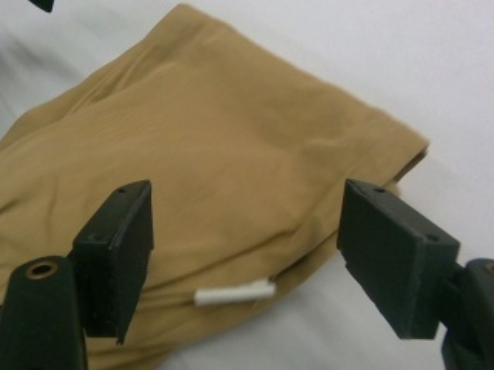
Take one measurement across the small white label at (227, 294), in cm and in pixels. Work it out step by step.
Real size ≈ 3.0 cm
Edges: (193, 300), (275, 286)
Apparent size = √((275 - 193)² + (300 - 286)²) = 83 px
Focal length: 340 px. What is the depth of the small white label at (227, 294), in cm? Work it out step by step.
Distance from the camera = focal length × real size / apparent size = 340 × 3.0 / 83 = 12.3 cm
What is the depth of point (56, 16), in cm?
29.0
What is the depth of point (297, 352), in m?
0.133
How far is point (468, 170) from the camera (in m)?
0.166
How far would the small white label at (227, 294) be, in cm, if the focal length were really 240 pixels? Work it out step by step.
Distance from the camera = focal length × real size / apparent size = 240 × 3.0 / 83 = 8.7 cm
